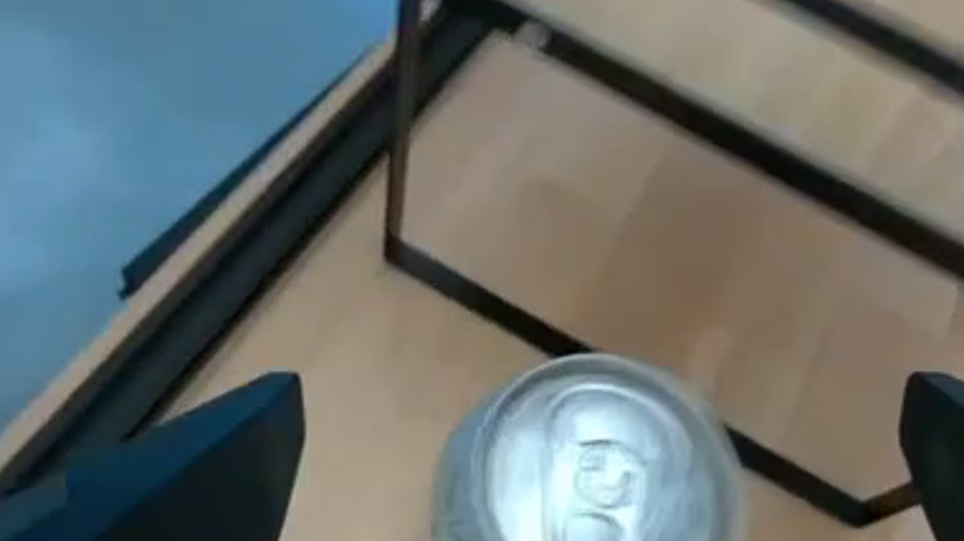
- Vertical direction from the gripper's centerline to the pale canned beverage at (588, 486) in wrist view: down
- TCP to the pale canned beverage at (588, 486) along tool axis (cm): 4.0
